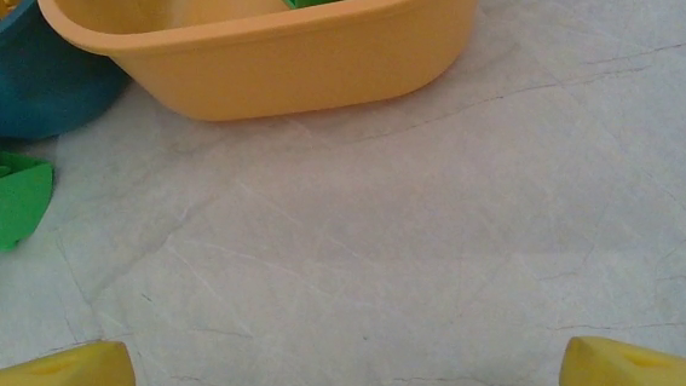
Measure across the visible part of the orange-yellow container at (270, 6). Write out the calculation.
Real size ~ 14.3 cm
Opposite edges: (41, 6), (474, 6)
Size in the image = 474 - 41 = 433 px
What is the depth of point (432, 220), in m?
0.170
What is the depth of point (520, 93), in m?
0.183
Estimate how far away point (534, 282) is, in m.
0.154
